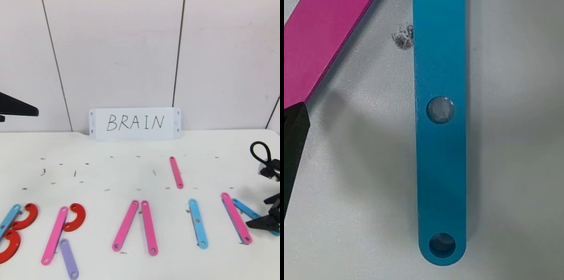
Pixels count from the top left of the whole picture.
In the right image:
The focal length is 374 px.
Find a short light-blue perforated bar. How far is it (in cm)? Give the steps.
Pixel: (439, 108)
Edges: (415, 100), (466, 99)
Apparent size = √((466 - 415)² + (100 - 99)²) = 51 px
Real size ≈ 1.8 cm
Distance from the camera = focal length · real size / apparent size = 374 · 1.8 / 51 = 13.2 cm
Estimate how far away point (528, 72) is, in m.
0.135
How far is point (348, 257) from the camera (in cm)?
15.0
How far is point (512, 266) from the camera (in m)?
0.147
